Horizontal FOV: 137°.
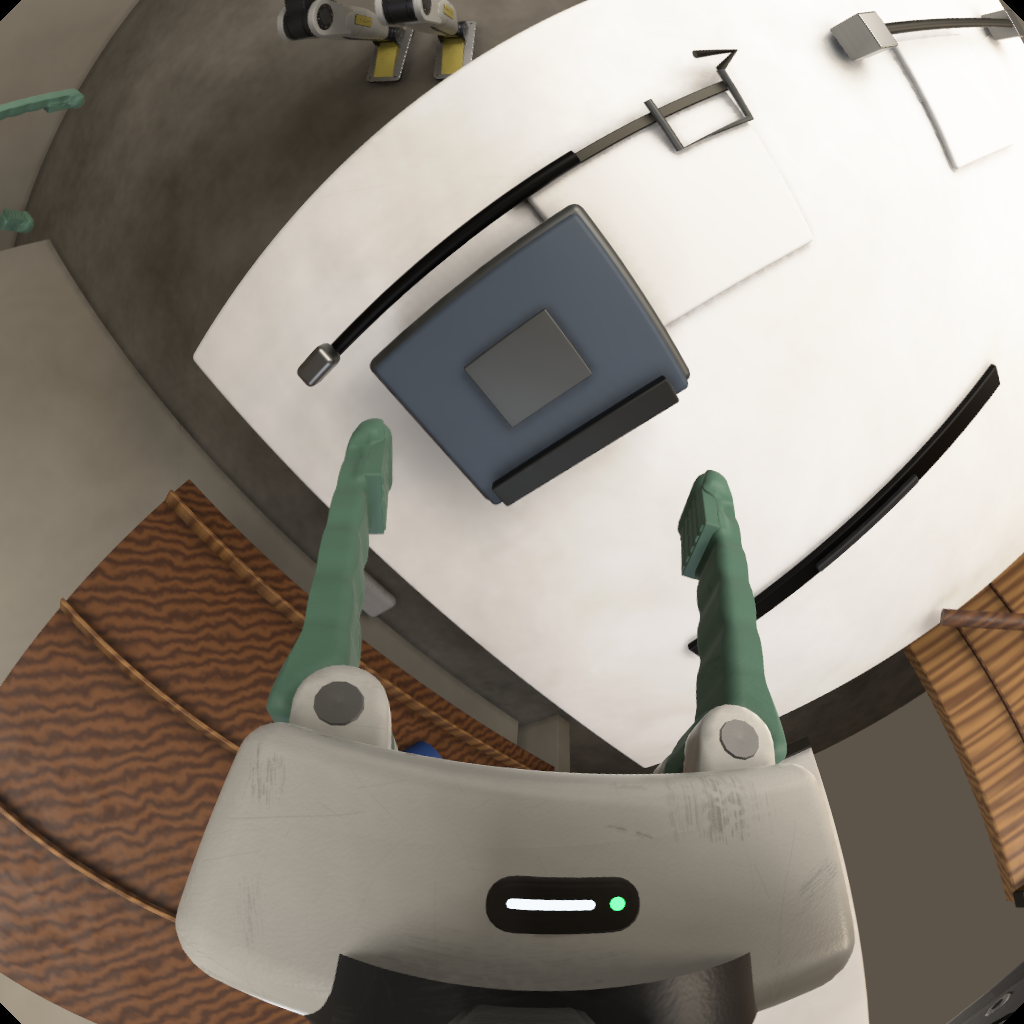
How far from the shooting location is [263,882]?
0.103 ft

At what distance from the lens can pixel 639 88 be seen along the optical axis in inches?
12.89

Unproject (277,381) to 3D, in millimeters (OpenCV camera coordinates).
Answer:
(-366, -204, 578)

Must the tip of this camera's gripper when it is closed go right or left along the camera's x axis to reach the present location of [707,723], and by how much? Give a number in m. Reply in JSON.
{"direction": "right", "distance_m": 0.026}

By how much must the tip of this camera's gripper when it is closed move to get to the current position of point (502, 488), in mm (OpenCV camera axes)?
(-23, -10, 288)

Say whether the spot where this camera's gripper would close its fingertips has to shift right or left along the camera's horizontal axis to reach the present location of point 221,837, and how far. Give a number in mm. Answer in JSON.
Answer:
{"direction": "left", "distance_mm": 50}

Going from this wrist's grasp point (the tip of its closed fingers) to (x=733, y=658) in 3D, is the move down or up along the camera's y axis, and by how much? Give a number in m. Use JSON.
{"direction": "down", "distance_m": 0.051}

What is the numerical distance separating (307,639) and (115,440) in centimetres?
180.5

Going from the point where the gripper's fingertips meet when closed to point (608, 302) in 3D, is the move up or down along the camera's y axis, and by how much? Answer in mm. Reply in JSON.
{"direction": "up", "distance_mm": 182}

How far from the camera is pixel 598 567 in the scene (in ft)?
2.413

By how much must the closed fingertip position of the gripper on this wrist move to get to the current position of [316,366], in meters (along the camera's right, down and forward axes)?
(-0.229, -0.146, 0.245)

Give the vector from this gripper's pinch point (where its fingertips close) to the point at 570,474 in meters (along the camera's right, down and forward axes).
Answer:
(0.075, -0.041, 0.464)

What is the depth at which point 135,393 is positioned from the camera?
1244mm

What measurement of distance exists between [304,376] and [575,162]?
36.6cm

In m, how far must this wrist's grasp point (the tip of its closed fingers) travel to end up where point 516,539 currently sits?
0.541

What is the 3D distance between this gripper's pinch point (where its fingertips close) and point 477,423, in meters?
0.281

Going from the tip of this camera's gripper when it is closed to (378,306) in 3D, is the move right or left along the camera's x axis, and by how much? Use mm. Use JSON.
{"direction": "left", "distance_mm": 155}

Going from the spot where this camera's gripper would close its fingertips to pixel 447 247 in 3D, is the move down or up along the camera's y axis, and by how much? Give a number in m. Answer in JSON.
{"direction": "up", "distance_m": 0.249}

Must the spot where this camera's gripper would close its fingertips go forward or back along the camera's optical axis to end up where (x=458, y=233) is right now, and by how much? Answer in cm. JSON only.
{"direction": "forward", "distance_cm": 18.4}
